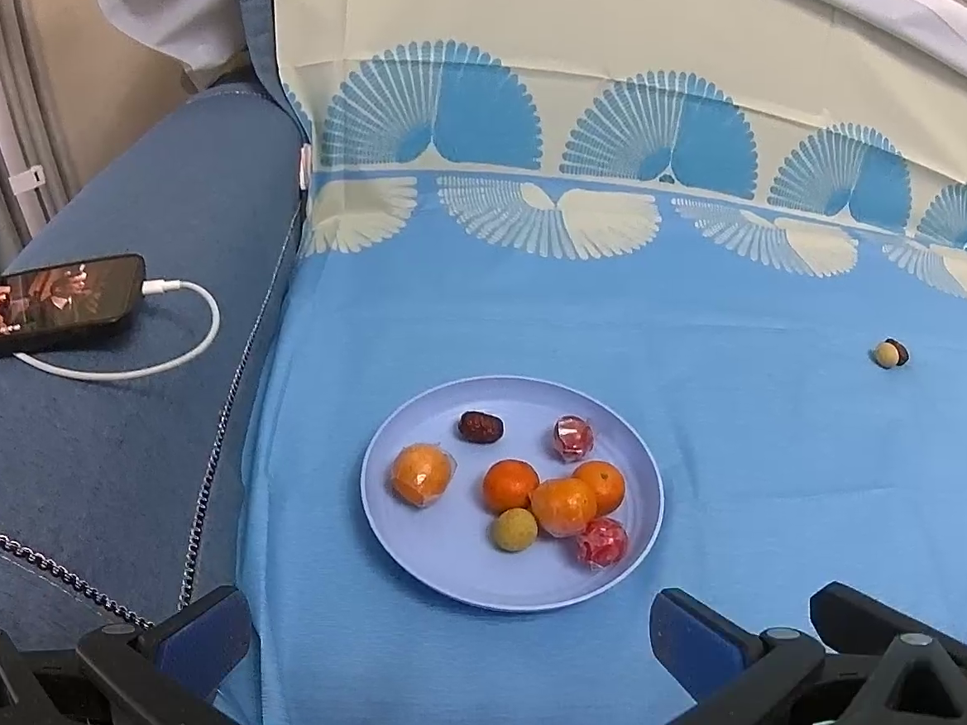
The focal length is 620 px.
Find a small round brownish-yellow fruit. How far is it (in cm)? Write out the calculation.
Pixel: (423, 468)
Endpoints: (403, 498), (438, 447)
Size in the image = sqrt((438 - 403)**2 + (498 - 447)**2) = 62 px
Real size ~ 4.0 cm
Distance from the camera = focal length * real size / size in the image = 620 * 4.0 / 62 = 40.0 cm
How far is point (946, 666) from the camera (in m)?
0.070
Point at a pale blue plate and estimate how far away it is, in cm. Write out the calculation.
Pixel: (442, 546)
Endpoints: (361, 493), (663, 493)
Size in the image = 663 - 361 = 302 px
Real size ~ 19.9 cm
Distance from the camera = focal length * real size / size in the image = 620 * 19.9 / 302 = 40.9 cm
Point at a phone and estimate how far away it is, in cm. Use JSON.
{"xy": [74, 303], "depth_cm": 29.2}
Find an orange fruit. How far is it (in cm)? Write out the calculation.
Pixel: (562, 502)
Endpoints: (533, 512), (596, 501)
Size in the image = sqrt((596 - 533)**2 + (512 - 501)**2) = 64 px
Real size ~ 3.9 cm
Distance from the camera = focal length * real size / size in the image = 620 * 3.9 / 64 = 37.8 cm
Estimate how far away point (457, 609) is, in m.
0.358
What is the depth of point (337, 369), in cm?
50.5
